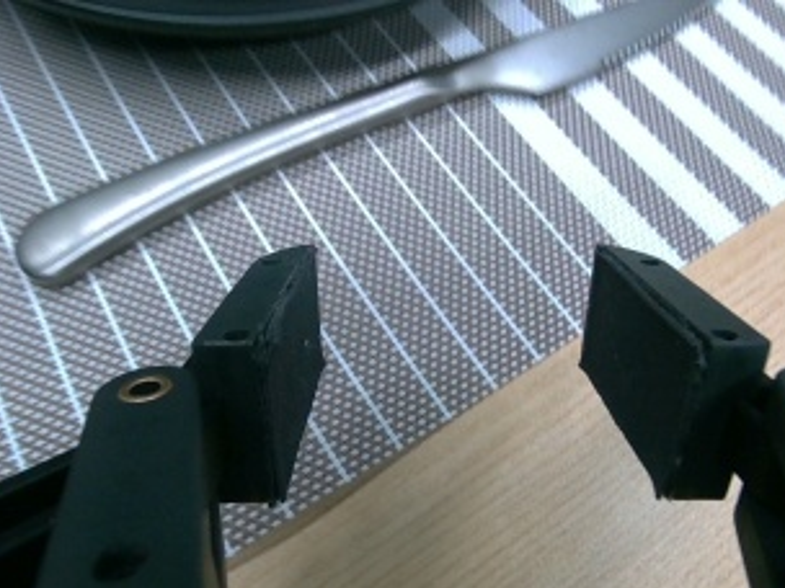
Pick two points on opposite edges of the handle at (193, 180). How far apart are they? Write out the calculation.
Real size ≈ 10.5 cm
Opposite edges: (22, 263), (409, 77)
Size in the image = √((409 − 22)² + (263 − 77)²) = 429 px
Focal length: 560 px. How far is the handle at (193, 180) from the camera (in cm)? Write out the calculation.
Distance = focal length × real size / size in the image = 560 × 10.5 / 429 = 13.7 cm
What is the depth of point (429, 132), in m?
0.154
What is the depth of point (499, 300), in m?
0.136
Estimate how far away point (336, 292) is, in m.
0.133
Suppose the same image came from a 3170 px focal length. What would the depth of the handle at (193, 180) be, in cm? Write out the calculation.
Distance = focal length × real size / size in the image = 3170 × 10.5 / 429 = 77.6 cm
